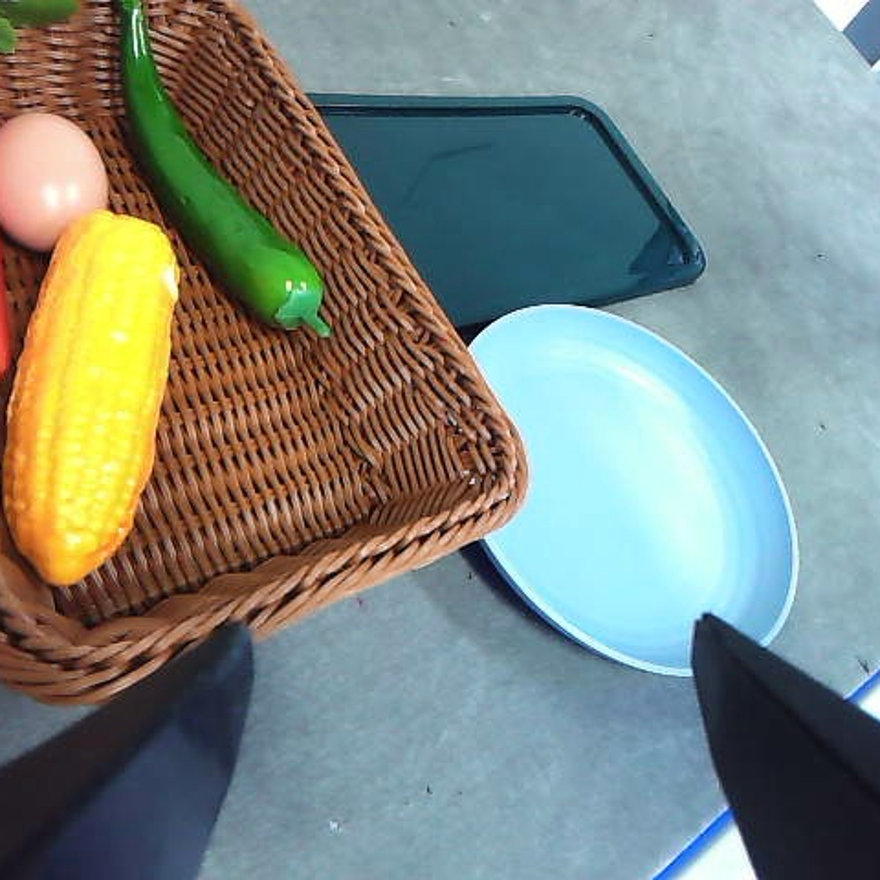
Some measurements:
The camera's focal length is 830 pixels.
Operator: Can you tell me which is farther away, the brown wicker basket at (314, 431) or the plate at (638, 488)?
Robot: The plate
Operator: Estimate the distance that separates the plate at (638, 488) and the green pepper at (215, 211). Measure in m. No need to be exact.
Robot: 0.24 m
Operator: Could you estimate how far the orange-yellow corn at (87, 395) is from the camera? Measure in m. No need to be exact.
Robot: 0.27 m
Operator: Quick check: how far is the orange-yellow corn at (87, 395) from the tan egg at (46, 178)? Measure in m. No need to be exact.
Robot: 0.10 m
